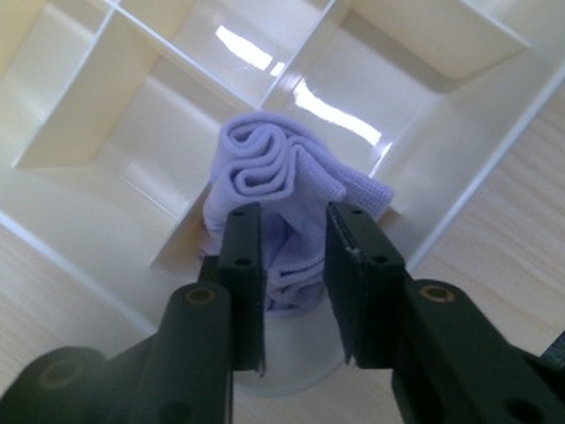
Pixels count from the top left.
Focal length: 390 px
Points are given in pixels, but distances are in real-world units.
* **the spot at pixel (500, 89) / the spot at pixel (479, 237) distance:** 7.9 cm
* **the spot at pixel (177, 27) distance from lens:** 16.5 cm
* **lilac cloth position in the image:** (281, 166)
